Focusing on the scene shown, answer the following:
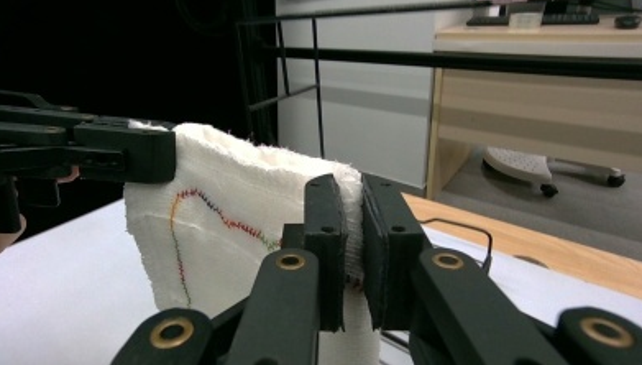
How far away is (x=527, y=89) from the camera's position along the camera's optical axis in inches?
49.29

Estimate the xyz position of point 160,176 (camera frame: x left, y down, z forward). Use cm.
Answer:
(7.3, -0.3, 16.0)

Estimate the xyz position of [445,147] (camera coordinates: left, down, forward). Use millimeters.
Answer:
(-571, -162, 1640)

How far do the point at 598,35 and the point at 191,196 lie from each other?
1340 mm

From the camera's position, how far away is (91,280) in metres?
0.409

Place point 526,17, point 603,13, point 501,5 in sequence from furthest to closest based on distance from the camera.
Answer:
point 501,5, point 603,13, point 526,17

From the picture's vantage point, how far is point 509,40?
46.11 inches

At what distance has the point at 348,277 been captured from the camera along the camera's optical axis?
0.098 metres

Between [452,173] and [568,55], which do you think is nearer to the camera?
[568,55]

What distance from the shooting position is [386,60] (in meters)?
1.155

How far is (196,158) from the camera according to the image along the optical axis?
0.158m

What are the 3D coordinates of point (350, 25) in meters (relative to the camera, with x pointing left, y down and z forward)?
(-0.124, -0.661, 1.497)

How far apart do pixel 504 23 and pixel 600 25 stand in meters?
0.304

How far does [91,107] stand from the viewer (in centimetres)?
122.9

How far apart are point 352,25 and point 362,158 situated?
0.606 m

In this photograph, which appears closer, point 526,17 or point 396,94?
point 526,17

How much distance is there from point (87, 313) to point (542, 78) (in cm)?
139.6

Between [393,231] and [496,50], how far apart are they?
1354 millimetres

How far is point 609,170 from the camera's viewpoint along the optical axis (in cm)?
168.6

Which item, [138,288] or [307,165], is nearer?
[307,165]

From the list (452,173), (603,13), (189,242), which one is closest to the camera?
(189,242)

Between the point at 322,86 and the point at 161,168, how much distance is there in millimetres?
1635

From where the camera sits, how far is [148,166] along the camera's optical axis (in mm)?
156
